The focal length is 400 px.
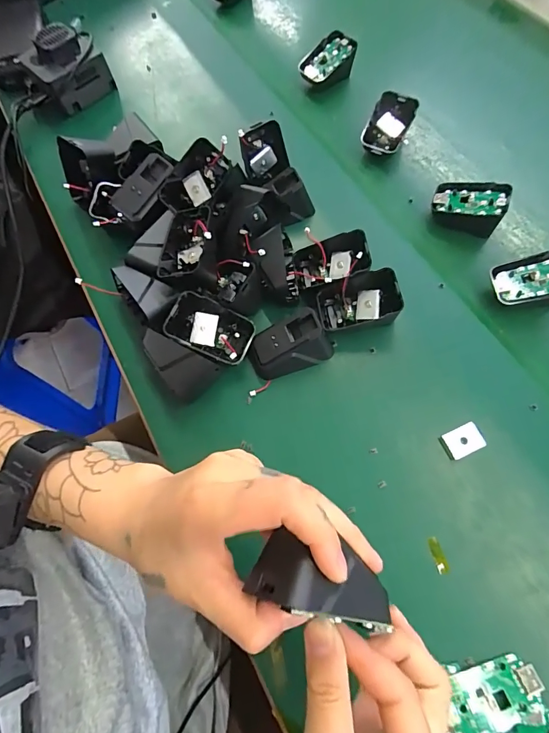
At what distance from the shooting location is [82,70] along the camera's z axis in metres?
0.47

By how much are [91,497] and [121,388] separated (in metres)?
0.76

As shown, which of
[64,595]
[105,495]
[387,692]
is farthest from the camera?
[64,595]

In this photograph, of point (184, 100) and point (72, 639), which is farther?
point (184, 100)

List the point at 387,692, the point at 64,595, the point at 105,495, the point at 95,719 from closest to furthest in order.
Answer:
the point at 387,692, the point at 105,495, the point at 95,719, the point at 64,595

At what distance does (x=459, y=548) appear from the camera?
0.961 ft

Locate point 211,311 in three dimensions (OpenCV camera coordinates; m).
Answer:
(-0.054, -0.049, 0.354)

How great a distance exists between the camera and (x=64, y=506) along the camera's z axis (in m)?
0.25

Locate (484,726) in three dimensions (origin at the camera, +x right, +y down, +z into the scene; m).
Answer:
(0.127, 0.216, 0.250)

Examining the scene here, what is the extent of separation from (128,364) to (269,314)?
0.14 meters

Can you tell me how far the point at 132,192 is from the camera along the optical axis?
0.37 m

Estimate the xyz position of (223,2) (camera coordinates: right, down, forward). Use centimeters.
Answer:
(-7.4, -53.5, 56.7)

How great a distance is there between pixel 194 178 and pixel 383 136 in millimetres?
220

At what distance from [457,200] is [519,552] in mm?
315

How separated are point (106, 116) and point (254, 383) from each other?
41.8 cm

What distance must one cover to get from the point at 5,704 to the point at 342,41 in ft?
2.12

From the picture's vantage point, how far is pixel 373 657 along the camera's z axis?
7.69 inches

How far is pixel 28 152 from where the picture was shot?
1.573ft

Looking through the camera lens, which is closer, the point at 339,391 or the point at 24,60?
the point at 339,391

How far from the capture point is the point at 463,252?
396 millimetres

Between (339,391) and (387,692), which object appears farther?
(339,391)

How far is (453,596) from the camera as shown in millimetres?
283

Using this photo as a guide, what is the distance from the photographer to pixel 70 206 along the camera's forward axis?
0.45 m
